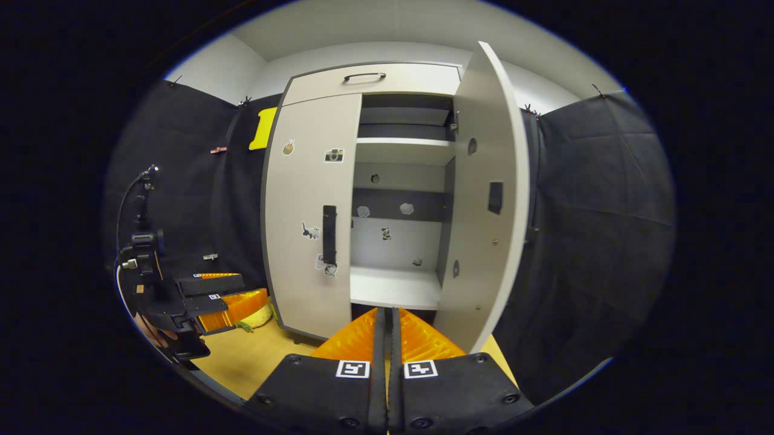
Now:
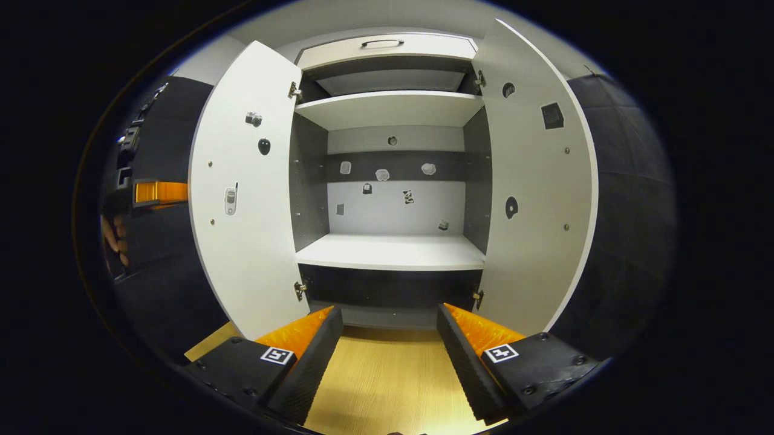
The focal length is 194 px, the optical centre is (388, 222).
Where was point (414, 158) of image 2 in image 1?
[394, 197]
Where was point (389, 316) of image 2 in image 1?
hidden
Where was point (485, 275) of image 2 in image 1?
[438, 315]
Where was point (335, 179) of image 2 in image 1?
hidden
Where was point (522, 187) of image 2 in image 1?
[465, 255]
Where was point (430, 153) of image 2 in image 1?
[410, 193]
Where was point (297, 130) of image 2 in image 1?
hidden
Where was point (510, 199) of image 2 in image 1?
[456, 262]
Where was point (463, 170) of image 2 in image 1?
[440, 211]
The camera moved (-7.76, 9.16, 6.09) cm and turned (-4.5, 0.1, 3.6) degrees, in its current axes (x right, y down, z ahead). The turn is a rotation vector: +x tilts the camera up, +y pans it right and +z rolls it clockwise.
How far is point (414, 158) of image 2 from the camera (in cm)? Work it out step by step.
Match in image 1: (394, 197)
Lens distortion: too large to triangulate
Estimated depth: about 63.0 cm
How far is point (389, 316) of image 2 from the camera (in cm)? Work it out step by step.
Match in image 1: hidden, so can't triangulate
Estimated depth: about 47.8 cm
